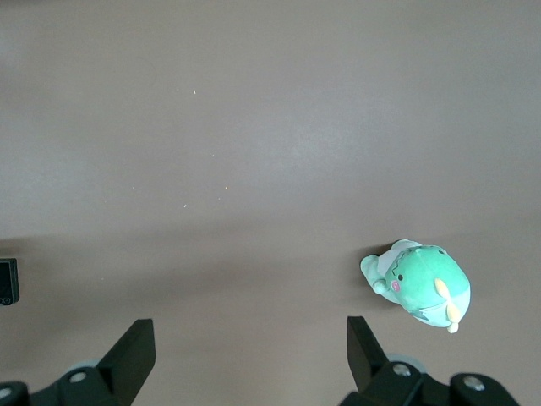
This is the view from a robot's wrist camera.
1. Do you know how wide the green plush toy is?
around 96 mm
